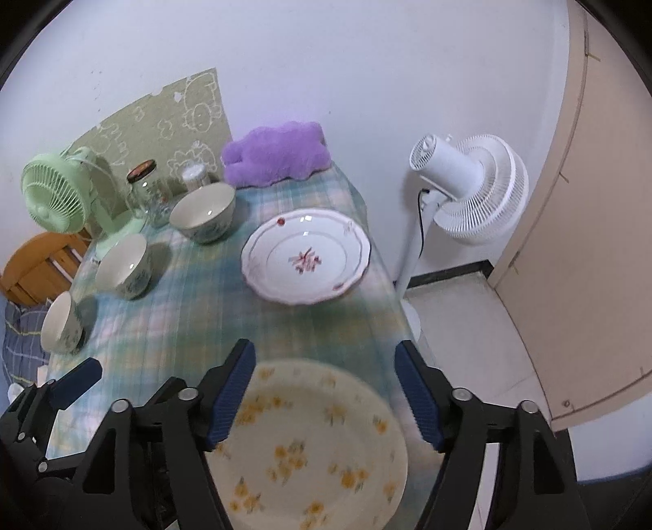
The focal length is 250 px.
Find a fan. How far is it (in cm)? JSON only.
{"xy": [479, 179], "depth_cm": 44.3}
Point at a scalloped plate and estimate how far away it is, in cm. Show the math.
Pixel: (302, 258)
Endpoints: (241, 256), (369, 256)
Span in pixels = 369 - 241 = 128 px
True span ≈ 17.4 cm
Depth = focal length × true span / span in pixels = 250 × 17.4 / 128 = 34.0 cm
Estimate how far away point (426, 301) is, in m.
1.121
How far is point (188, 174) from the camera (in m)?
0.451
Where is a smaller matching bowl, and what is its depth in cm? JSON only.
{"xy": [214, 206], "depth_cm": 41.2}
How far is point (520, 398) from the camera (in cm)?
76.8
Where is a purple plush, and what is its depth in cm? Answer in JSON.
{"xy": [270, 155], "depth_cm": 45.2}
